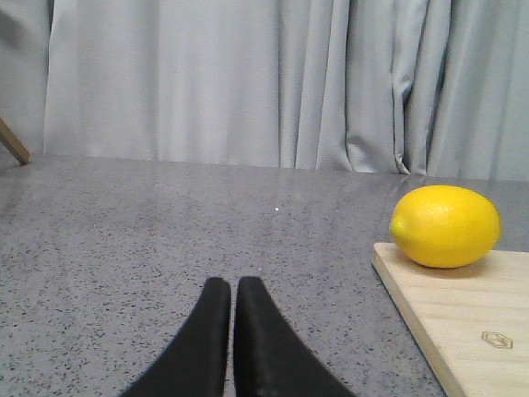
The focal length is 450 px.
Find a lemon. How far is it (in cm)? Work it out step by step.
Location: (446, 225)
Edge pixels: (390, 226), (500, 226)
Apparent span = 500 - 390 = 110 px
Actual span ≈ 8.0 cm
Distance from the camera = focal length * actual span / apparent span = 450 * 8.0 / 110 = 32.7 cm
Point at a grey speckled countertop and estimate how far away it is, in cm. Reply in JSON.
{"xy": [142, 245], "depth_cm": 42.0}
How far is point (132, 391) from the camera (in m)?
0.066
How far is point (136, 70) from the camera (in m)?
0.692
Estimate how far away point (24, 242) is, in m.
0.413
